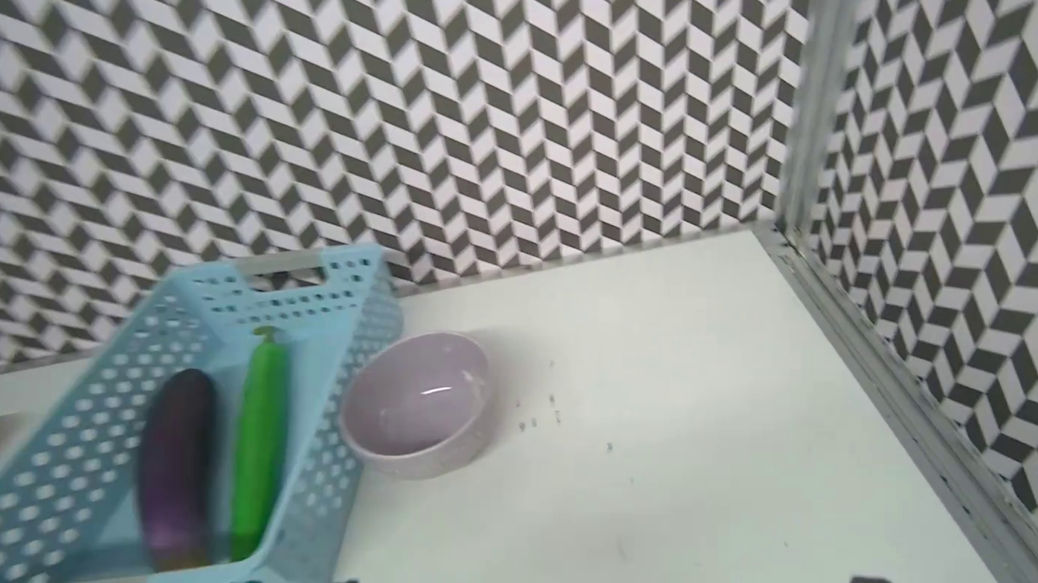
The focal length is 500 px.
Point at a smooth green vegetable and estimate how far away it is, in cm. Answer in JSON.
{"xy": [258, 448], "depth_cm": 40.1}
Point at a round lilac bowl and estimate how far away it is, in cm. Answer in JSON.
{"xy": [436, 456], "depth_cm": 35.1}
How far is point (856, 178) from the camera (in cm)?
49.0
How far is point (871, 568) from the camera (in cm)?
31.7
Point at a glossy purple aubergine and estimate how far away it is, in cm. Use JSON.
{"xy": [176, 463], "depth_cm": 37.8}
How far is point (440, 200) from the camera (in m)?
0.524
